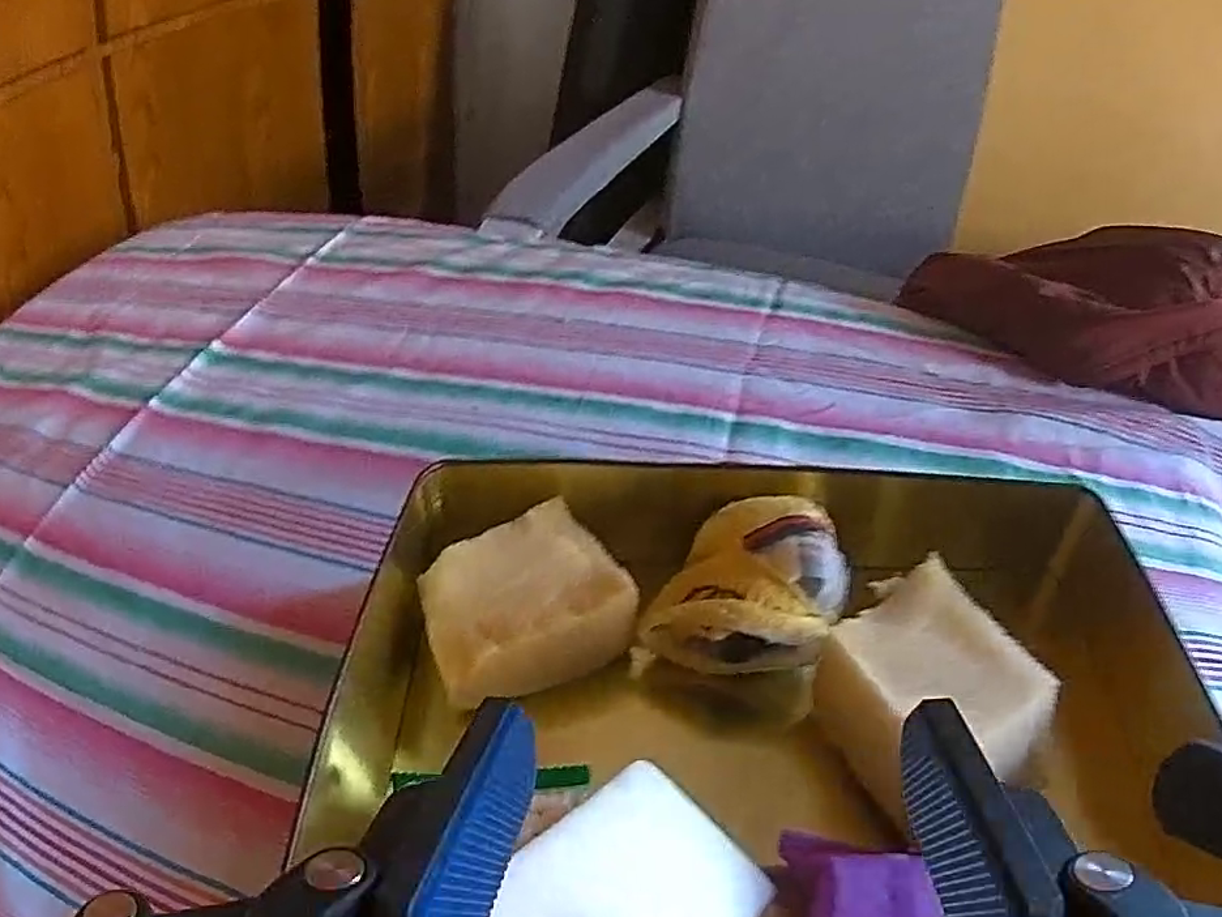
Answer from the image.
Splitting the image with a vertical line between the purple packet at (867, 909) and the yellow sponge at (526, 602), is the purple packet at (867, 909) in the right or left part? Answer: right
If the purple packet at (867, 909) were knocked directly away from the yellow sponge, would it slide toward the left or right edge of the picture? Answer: right
